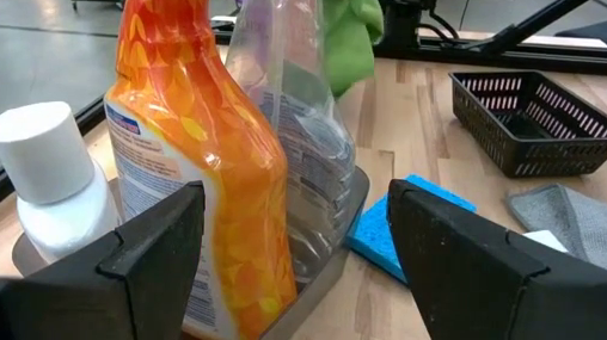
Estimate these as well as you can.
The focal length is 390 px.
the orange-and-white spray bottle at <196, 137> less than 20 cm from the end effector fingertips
yep
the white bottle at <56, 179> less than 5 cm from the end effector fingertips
nope
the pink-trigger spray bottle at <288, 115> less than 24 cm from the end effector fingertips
yep
